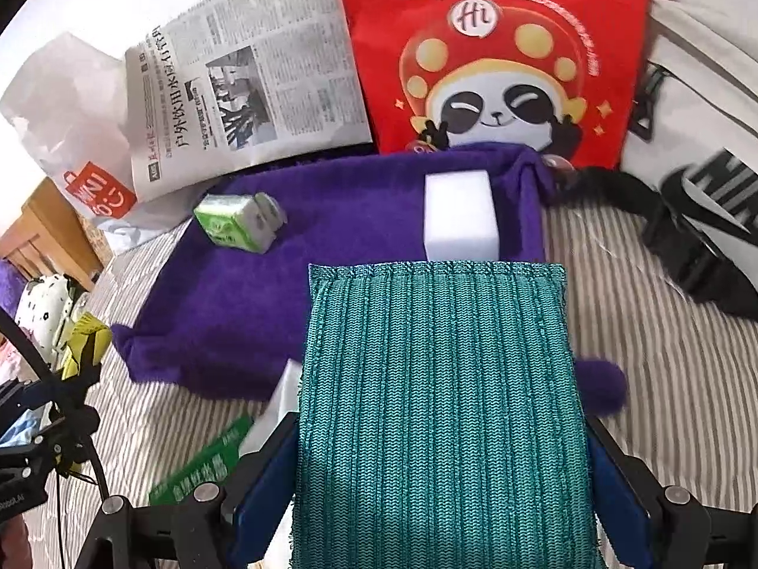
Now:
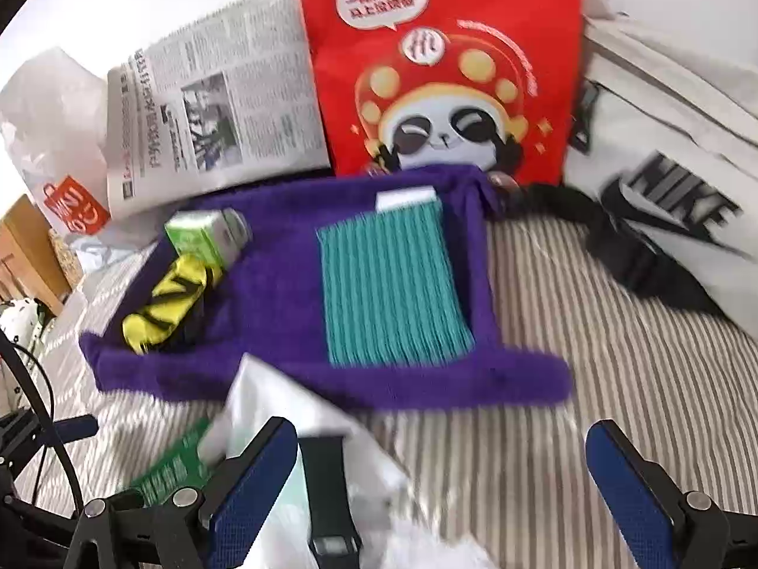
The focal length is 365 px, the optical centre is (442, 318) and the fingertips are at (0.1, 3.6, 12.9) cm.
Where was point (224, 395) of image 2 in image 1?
[268, 394]
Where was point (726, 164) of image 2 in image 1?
out of view
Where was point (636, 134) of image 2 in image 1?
[700, 124]
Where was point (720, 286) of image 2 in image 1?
out of view
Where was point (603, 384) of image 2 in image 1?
[655, 390]
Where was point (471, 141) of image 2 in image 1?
[526, 120]
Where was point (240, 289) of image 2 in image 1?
[278, 274]
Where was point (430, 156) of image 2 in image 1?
[482, 134]
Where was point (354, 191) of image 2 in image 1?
[399, 169]
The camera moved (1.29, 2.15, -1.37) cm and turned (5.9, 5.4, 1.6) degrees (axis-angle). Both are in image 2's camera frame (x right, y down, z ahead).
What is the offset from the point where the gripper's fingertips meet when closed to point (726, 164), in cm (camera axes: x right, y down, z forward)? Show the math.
Match in image 1: out of view, so can't triangulate
Estimated depth ≈ 19.0 cm
Right of the camera ≈ 21.0 cm
Down from the camera ≈ -11.3 cm
From the fingertips = (right, down, depth) - fingertips = (21.0, -11.3, 19.0) - (0.1, 3.6, 12.9) = (20.9, -14.9, 6.1) cm
Between the fingers? no
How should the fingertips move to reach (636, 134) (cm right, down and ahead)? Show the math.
Match in image 1: (700, 124)
Lens distortion: too large to triangulate
Estimated depth ≈ 23.5 cm
Right of the camera ≈ 15.5 cm
Down from the camera ≈ -14.7 cm
From the fingertips = (right, down, depth) - fingertips = (15.5, -14.7, 23.5) - (0.1, 3.6, 12.9) = (15.4, -18.3, 10.6) cm
Between the fingers? no
